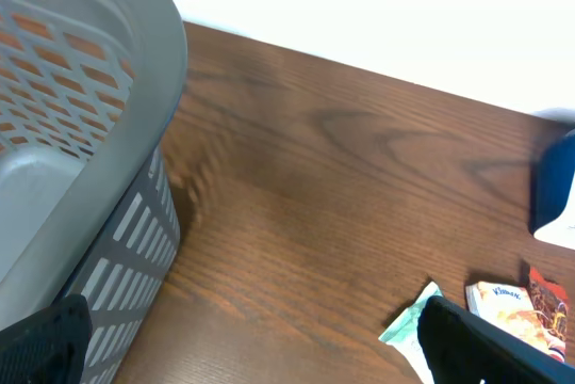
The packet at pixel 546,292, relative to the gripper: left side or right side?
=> Should be right.
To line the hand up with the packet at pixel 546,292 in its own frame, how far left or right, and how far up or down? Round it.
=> Go 12 in right and 7 in down.
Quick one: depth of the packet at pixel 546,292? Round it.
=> Around 14 in.
